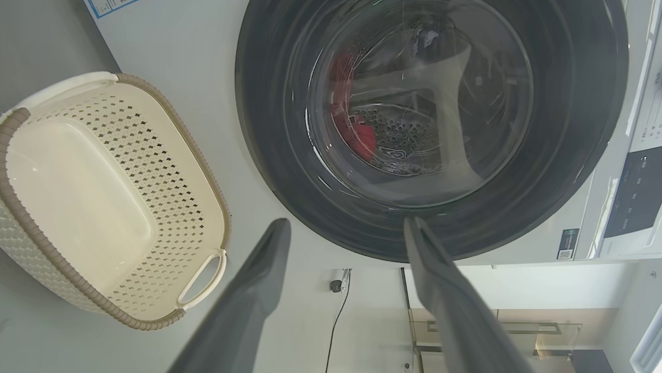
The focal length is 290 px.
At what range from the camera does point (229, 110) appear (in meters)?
0.404

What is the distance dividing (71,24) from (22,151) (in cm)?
18.0

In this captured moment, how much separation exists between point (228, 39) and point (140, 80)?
4.39 inches

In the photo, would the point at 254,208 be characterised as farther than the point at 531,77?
Yes

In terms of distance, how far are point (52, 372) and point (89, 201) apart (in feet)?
0.741

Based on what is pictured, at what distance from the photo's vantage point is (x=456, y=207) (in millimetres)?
428

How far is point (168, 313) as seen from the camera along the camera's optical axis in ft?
1.169

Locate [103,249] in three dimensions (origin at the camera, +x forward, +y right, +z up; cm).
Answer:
(41.4, -32.3, -9.0)

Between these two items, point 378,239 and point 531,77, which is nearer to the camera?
point 531,77

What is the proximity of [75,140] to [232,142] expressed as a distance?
0.642 feet

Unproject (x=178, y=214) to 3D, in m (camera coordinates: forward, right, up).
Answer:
(0.437, -0.226, -0.042)

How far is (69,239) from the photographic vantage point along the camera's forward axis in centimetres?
37.8

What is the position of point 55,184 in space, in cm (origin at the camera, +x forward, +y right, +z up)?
(36.6, -34.6, 0.3)

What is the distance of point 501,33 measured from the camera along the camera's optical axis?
32.0 centimetres

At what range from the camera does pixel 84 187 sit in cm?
40.1

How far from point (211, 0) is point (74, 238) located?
0.351 meters

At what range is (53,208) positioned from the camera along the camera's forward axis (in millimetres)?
363

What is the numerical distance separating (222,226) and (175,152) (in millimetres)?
121

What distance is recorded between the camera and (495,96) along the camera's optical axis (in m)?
0.359

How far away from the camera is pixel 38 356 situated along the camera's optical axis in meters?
0.346
